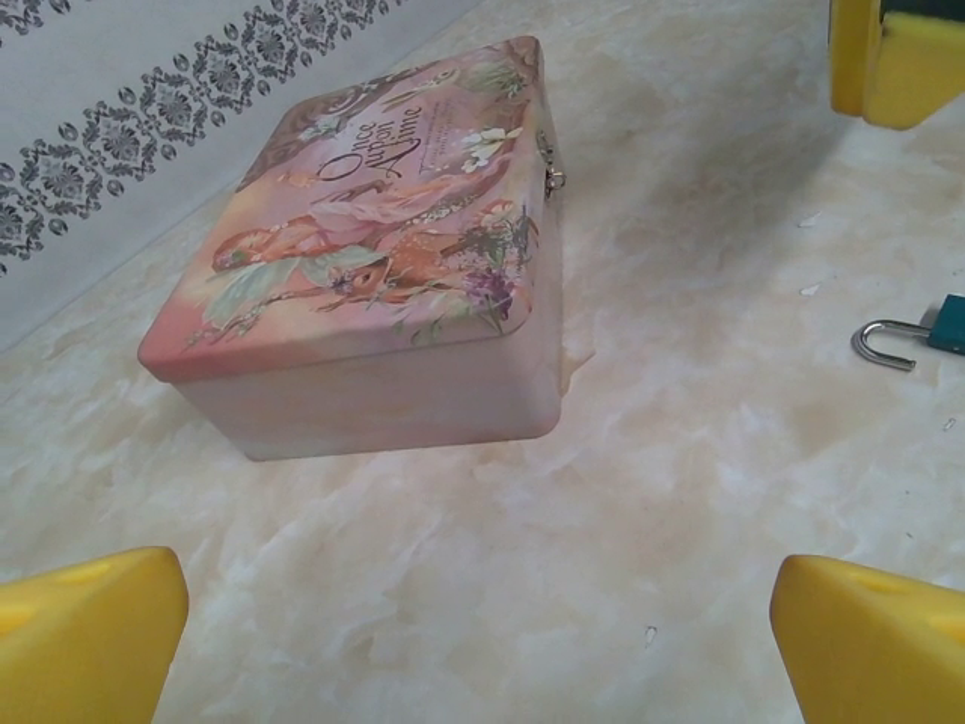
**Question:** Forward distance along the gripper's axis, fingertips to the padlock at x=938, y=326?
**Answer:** 15.2 cm.

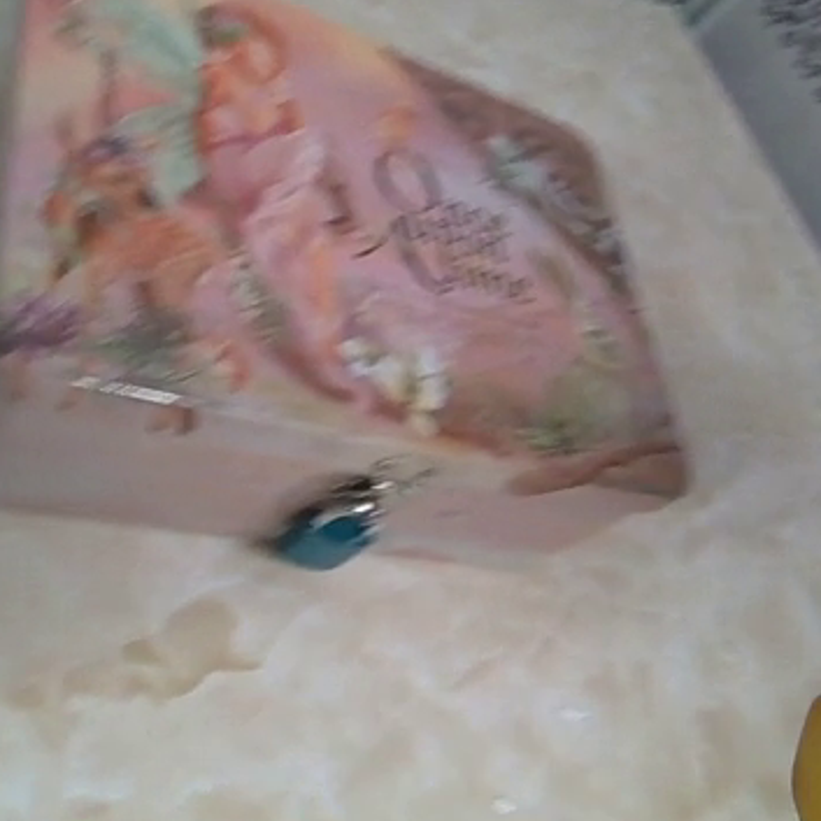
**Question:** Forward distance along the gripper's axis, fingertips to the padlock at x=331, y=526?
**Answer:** 17.5 cm.

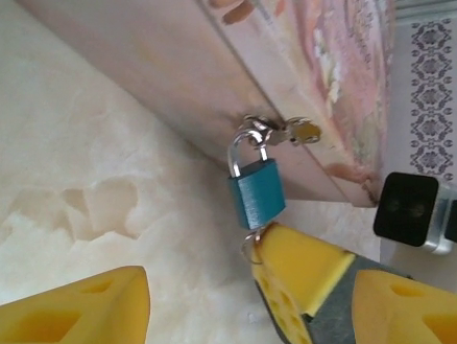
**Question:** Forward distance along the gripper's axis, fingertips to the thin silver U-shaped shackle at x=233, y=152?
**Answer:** 9.1 cm.

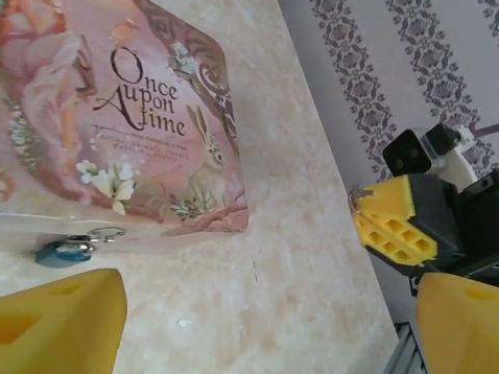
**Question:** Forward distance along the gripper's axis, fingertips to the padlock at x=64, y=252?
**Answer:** 11.6 cm.

